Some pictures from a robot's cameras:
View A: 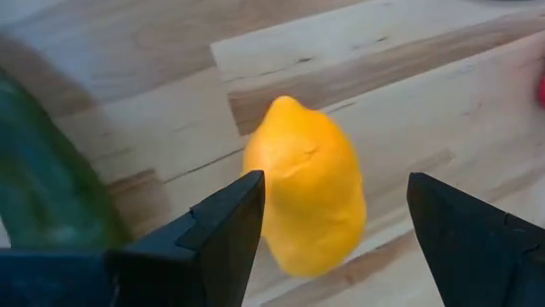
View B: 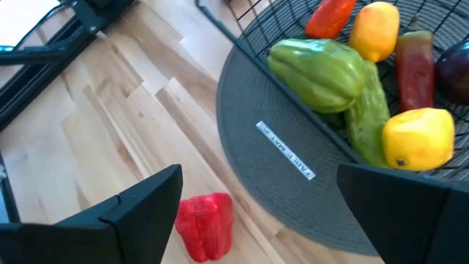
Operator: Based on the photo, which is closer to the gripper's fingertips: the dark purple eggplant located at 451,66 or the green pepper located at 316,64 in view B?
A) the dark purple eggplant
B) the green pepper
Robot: B)
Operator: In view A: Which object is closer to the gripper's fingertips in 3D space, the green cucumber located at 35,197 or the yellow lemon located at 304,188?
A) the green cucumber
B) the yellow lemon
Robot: B)
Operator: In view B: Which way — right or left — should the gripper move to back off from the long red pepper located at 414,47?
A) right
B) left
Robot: B)
